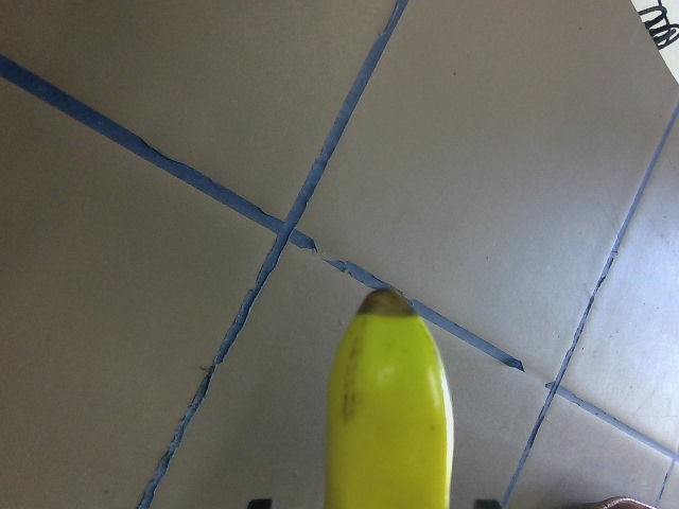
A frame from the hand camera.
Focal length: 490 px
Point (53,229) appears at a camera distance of 277 millimetres.
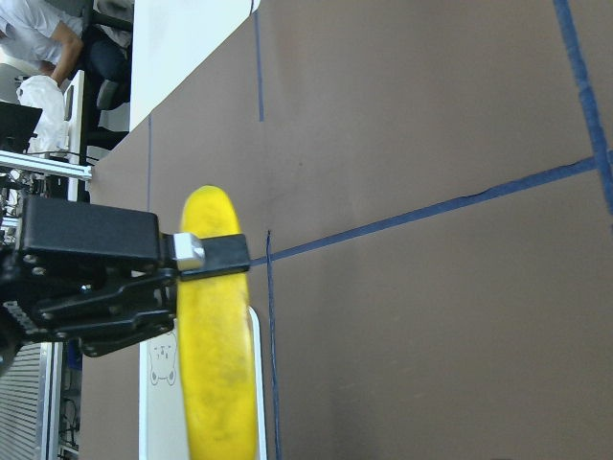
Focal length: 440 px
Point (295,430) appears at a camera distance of 530 millimetres.
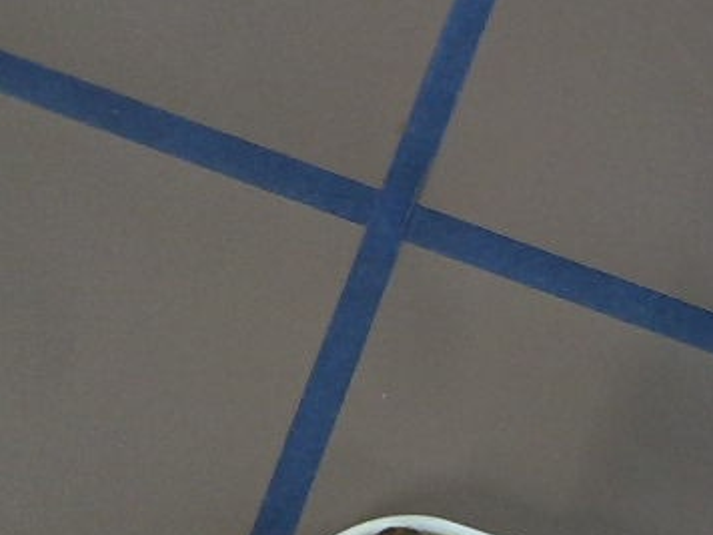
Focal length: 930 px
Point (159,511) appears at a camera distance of 231 millimetres.
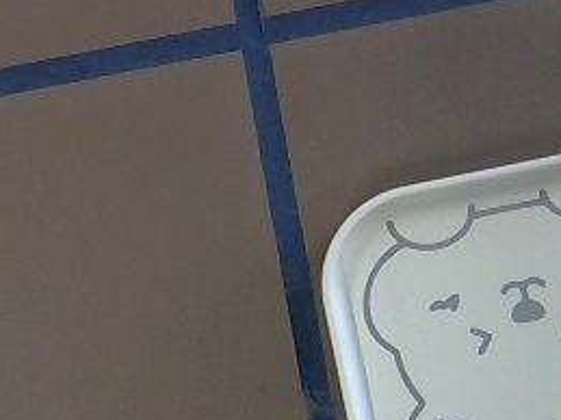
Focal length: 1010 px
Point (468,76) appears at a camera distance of 375 millimetres.
